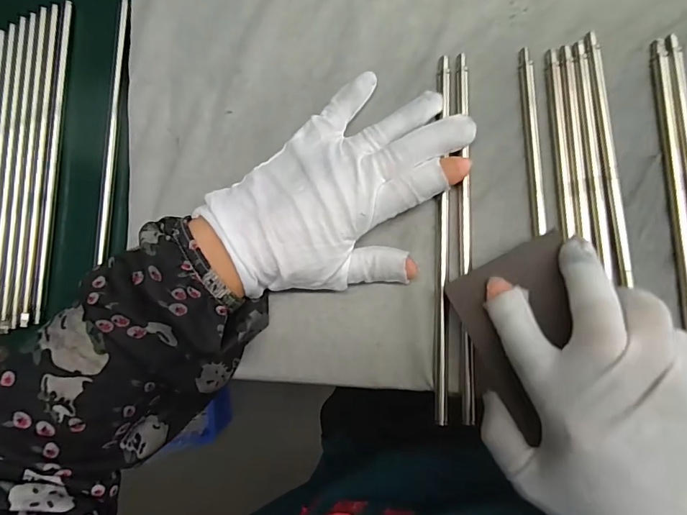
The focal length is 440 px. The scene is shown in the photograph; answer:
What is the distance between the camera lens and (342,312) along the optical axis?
0.282m

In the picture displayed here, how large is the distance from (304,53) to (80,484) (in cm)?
28.8

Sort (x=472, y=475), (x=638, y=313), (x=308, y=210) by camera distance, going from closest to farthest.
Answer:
(x=638, y=313) < (x=308, y=210) < (x=472, y=475)

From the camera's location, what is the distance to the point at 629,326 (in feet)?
0.627

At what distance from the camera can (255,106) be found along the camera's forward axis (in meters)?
0.301

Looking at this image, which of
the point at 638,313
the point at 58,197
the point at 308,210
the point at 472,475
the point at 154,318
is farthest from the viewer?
the point at 58,197

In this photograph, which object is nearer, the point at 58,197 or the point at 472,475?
the point at 472,475

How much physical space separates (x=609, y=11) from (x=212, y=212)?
0.269 metres

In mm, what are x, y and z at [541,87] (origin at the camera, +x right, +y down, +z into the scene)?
(122, -105, 272)

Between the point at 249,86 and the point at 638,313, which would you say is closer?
the point at 638,313

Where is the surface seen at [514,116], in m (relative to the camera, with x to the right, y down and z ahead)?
(0.107, -0.088, 0.276)

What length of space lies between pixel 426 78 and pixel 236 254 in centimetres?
16.5

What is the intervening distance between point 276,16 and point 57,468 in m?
0.297

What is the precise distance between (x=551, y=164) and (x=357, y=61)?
14.0cm

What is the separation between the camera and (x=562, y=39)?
10.79 inches

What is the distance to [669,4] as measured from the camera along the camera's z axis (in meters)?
0.267

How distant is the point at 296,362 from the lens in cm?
28.2

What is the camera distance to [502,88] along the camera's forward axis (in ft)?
0.917

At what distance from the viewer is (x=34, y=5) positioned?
0.322 metres

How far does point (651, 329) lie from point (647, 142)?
13.4 centimetres

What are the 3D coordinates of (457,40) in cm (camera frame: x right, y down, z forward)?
(7.3, -13.9, 28.2)

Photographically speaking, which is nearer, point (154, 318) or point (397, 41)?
point (154, 318)

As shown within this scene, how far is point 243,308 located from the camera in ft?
0.866
